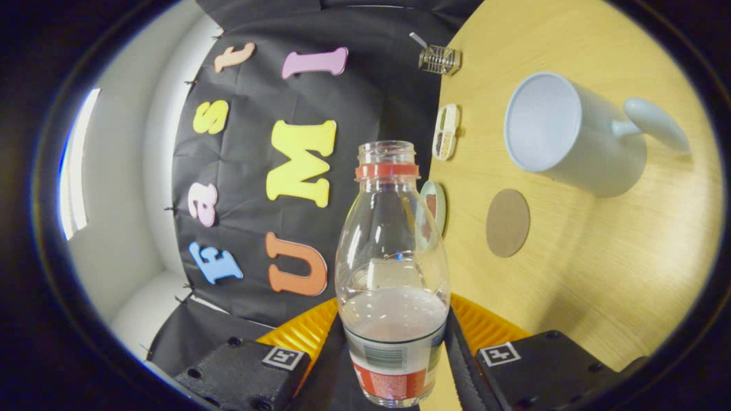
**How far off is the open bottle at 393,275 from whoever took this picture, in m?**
Roughly 0.096 m.

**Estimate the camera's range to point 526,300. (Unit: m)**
Looks like 0.169 m.

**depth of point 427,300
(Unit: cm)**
9.4 cm, roughly.

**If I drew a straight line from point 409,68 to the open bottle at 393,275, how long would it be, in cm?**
The distance is about 87.1 cm.

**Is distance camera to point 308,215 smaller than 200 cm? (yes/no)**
yes

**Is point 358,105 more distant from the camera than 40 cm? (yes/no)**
yes

